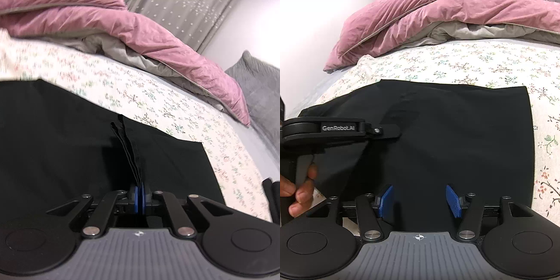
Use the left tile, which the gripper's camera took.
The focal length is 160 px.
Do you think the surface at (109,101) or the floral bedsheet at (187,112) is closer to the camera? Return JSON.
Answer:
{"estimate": "surface at (109,101)"}
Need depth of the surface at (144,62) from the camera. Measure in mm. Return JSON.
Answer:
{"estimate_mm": 574}
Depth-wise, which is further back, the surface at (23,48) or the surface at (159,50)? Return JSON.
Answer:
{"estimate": "surface at (159,50)"}
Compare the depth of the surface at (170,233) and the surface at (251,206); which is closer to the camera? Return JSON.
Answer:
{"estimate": "surface at (170,233)"}
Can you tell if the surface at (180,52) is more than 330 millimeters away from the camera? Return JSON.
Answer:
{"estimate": true}
